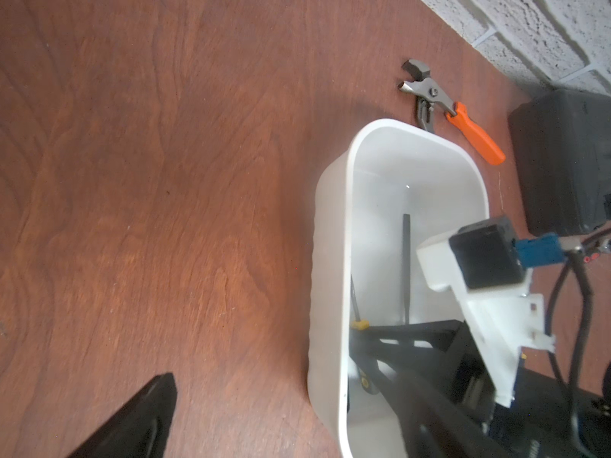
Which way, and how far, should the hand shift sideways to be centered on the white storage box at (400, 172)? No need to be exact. right: 0.12 m
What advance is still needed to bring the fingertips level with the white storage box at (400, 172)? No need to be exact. 0.21 m
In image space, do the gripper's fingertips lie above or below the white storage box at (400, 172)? below
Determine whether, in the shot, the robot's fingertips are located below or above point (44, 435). above
